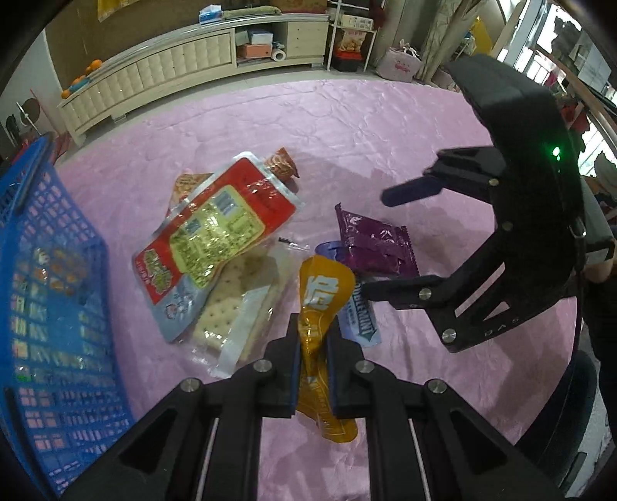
Question: Along the viewing direction, how far away is the orange snack pouch at (323, 301)?
Answer: Its depth is about 10.5 cm.

Question: Along the viewing direction, how far away is the blue Doublemint gum pack at (363, 320)?
Answer: Its depth is about 14.7 cm.

Question: Along the viewing direction, how far away is the pink bedspread at (347, 127)?
Answer: Its depth is about 26.0 cm.

Question: Along the viewing direction, how far away is the large red-and-yellow packet at (216, 239)?
Answer: Its depth is about 15.8 cm.

Question: Along the viewing direction, how far away is the small orange wrapper at (284, 167)?
Answer: Its depth is about 19.5 cm.

Question: Along the viewing direction, how far away is the purple wrapper at (376, 247)?
Answer: Its depth is about 16.4 cm.

Question: please estimate depth for point (139, 108)
Answer: Estimated at 92.4 cm.

